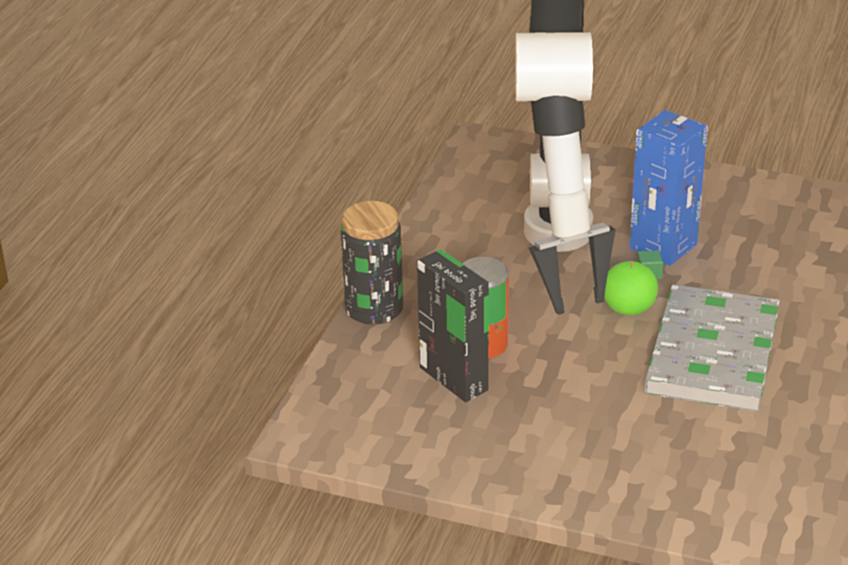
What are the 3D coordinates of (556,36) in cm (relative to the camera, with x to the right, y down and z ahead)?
(14.2, -26.3, 189.2)

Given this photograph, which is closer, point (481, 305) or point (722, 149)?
point (481, 305)

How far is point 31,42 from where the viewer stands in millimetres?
4685

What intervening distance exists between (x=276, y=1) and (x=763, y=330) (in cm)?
282.7

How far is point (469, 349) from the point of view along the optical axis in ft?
7.12

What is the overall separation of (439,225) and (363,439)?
47.1cm

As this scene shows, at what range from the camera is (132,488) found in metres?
3.28

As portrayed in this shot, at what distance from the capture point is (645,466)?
2113 millimetres

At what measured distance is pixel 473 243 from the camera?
2.50 metres

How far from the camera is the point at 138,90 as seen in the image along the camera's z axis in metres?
4.47

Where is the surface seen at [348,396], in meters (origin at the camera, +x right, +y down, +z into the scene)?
(-0.095, 0.144, 2.229)

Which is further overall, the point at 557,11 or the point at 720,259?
the point at 720,259

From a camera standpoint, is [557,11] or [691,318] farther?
[691,318]

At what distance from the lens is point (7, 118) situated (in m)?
4.37

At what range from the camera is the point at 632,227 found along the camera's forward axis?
8.057ft

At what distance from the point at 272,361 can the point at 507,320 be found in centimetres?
137.2

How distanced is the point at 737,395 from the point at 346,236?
0.53 m
